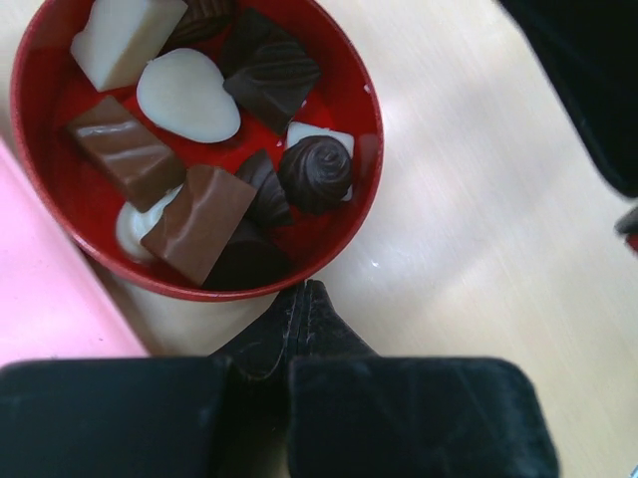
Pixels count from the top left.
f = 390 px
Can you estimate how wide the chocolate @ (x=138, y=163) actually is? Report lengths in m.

0.018

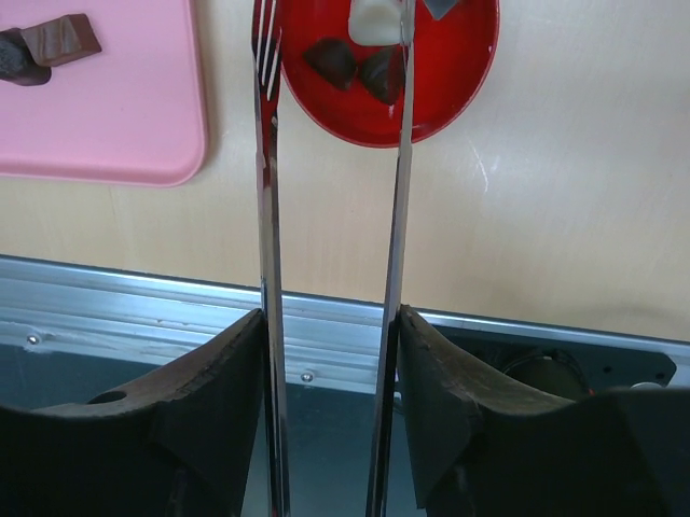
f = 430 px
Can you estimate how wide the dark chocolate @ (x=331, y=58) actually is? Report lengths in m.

0.026

